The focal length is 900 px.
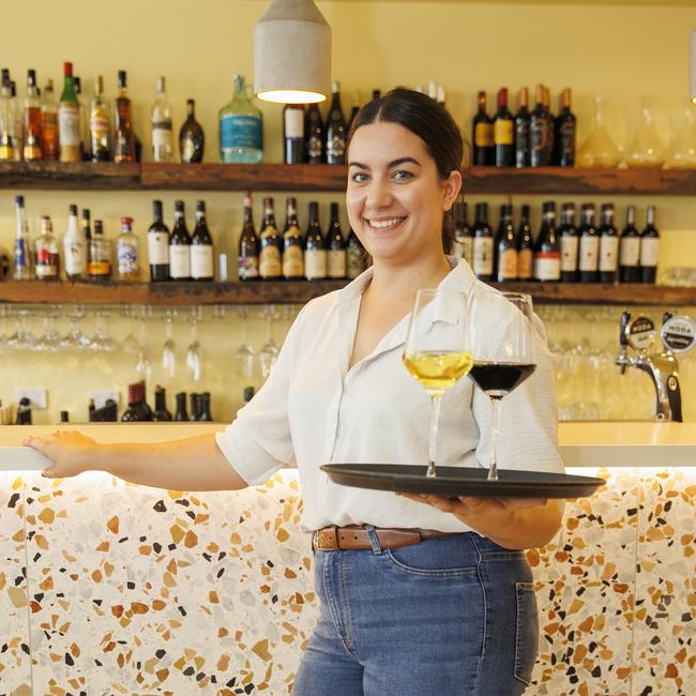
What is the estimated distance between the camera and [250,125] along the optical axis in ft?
11.1

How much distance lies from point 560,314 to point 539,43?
1.10m

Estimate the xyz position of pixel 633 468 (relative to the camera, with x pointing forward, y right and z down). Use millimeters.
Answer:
(1893, 601, 254)

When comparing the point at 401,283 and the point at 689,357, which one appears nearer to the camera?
the point at 401,283

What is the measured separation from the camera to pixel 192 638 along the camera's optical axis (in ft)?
6.09

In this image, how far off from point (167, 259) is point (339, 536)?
2.33 m

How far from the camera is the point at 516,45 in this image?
363 cm

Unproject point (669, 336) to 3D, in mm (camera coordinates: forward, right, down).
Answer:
(2312, 827, -29)

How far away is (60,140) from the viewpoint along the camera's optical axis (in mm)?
3391

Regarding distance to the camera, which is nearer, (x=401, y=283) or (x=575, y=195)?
(x=401, y=283)

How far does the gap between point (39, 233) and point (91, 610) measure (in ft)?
6.82

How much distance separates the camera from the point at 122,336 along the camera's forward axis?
11.9 feet

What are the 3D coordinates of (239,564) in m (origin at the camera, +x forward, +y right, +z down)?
(1.86, -0.22, 0.45)

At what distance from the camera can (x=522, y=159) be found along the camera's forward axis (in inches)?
138

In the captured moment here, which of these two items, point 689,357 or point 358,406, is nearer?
point 358,406

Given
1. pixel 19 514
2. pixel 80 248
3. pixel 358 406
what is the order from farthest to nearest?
pixel 80 248
pixel 19 514
pixel 358 406

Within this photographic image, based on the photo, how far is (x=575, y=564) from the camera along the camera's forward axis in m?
1.91

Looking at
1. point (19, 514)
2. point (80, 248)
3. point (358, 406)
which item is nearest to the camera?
point (358, 406)

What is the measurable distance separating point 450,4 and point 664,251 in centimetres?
134

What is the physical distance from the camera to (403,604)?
48.4 inches

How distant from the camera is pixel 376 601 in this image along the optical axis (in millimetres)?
1241

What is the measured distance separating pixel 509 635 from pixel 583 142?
2.84 metres

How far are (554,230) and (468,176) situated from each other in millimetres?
478
